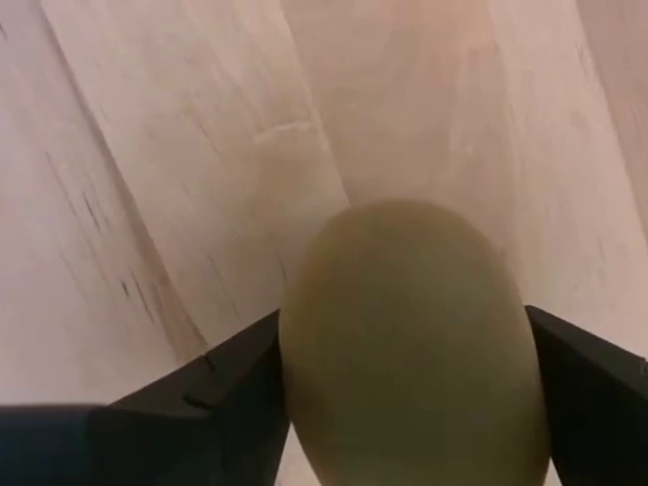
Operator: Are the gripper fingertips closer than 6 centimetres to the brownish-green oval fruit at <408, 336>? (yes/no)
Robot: yes
